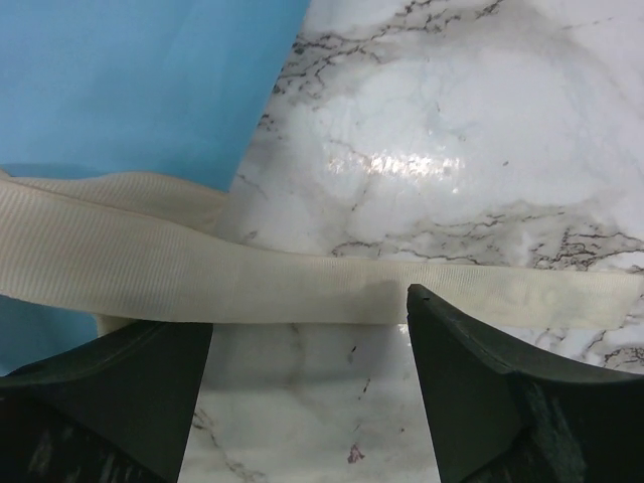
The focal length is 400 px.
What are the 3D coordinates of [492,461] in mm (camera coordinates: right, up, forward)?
(32, -42, 75)

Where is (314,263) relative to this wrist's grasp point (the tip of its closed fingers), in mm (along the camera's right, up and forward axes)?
(2, 12, 6)

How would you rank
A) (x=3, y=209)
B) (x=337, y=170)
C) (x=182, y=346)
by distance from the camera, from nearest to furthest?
(x=3, y=209)
(x=182, y=346)
(x=337, y=170)

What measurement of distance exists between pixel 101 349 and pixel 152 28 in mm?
102

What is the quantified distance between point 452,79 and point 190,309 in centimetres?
12.9

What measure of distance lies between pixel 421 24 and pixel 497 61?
3.4cm

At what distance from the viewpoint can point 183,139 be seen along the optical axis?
13.2 centimetres

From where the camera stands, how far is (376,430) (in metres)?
0.168

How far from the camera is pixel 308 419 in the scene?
16.4 cm

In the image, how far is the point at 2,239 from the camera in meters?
0.095

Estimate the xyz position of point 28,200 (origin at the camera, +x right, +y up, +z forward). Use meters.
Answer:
(-0.075, 0.011, 0.098)

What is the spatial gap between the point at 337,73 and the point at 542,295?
12.5 centimetres

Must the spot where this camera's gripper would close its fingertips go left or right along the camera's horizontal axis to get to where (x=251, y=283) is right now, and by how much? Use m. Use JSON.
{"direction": "left", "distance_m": 0.021}

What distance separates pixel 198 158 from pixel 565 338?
16.8cm

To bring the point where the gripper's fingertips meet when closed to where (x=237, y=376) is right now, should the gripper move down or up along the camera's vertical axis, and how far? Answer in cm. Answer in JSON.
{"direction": "down", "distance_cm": 3.4}

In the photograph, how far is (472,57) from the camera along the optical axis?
0.504ft

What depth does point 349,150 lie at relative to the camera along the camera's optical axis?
0.503 feet

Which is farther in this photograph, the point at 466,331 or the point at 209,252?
the point at 209,252

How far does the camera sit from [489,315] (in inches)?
6.54

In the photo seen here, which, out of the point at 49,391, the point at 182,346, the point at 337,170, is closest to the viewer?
the point at 49,391

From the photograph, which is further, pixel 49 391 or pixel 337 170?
pixel 337 170

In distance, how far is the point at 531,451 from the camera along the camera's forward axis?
6.3cm

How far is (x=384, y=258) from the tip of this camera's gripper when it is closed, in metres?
0.035

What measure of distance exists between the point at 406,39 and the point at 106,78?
108 mm

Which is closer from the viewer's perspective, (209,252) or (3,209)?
(3,209)

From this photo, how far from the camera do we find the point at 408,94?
0.502 feet

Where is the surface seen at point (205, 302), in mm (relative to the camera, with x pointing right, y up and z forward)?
(-40, -20, 132)
